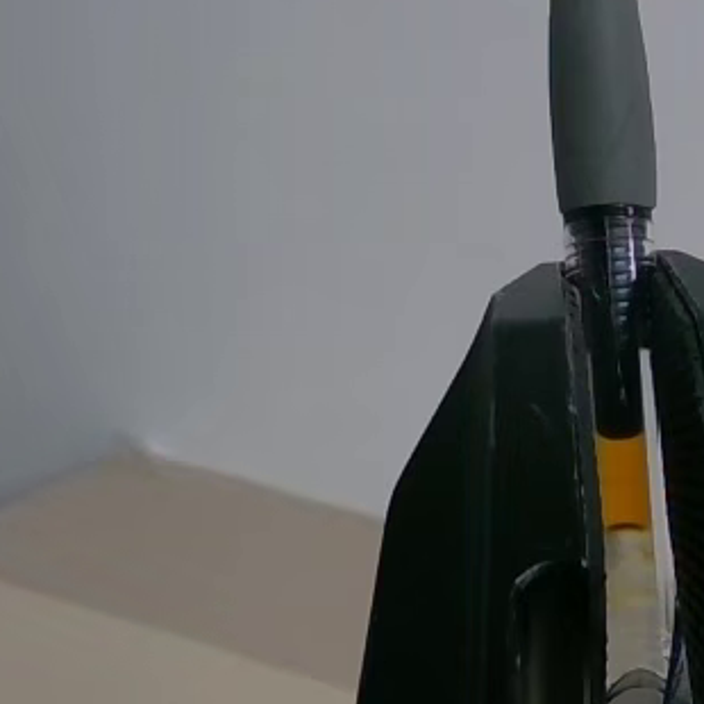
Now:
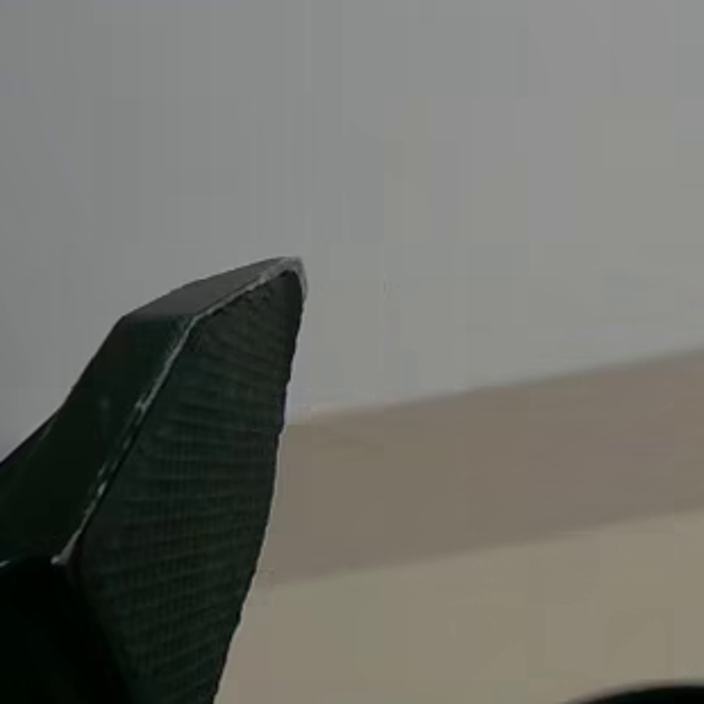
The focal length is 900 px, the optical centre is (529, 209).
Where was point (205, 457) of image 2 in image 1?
on the gripper
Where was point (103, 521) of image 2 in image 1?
on the gripper
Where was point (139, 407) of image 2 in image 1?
on the gripper
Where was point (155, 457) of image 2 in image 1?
on the gripper
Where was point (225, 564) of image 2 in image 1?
on the gripper
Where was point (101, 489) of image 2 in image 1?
on the gripper
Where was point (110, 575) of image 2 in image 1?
on the gripper
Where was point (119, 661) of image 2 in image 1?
on the gripper
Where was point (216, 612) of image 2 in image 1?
on the gripper
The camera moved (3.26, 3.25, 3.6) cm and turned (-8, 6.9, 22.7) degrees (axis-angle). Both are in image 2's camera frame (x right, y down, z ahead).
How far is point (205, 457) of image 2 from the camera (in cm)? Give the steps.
Match in image 1: it moves with the camera, so can't triangulate
Depth by eye: about 7.4 cm
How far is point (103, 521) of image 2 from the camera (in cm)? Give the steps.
Match in image 1: it moves with the camera, so can't triangulate
Depth by eye: about 6.0 cm
